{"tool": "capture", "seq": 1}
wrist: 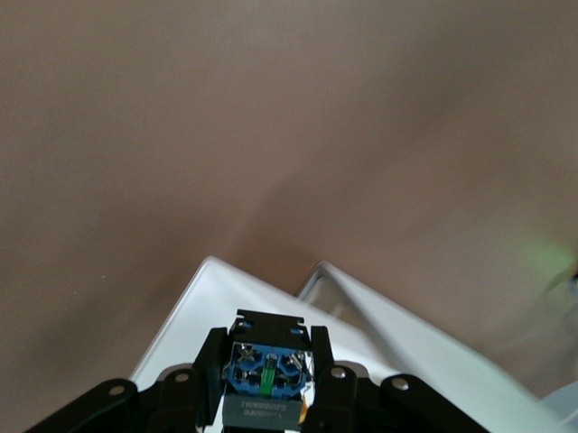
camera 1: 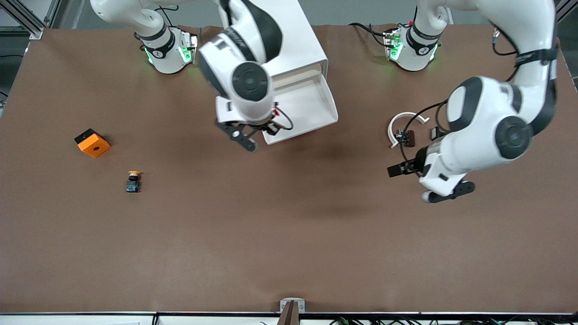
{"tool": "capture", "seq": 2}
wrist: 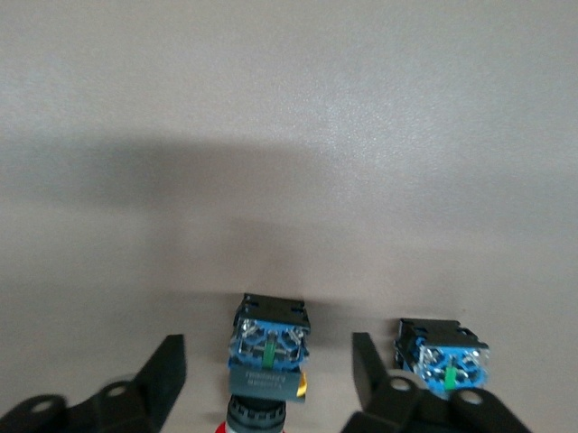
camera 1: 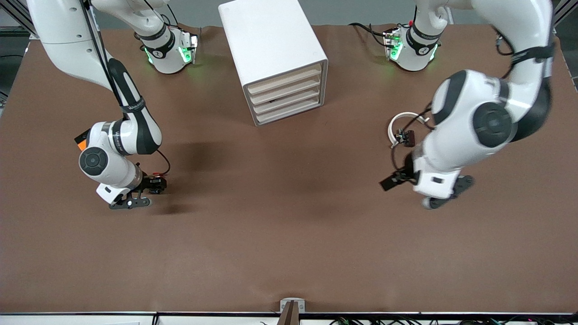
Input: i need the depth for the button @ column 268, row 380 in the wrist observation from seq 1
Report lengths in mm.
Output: 139 mm
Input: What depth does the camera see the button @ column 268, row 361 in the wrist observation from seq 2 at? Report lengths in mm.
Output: 150 mm
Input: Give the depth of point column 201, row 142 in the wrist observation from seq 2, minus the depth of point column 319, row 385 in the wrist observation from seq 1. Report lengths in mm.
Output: 48 mm
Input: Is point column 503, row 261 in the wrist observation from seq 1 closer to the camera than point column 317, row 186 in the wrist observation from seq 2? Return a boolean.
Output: false
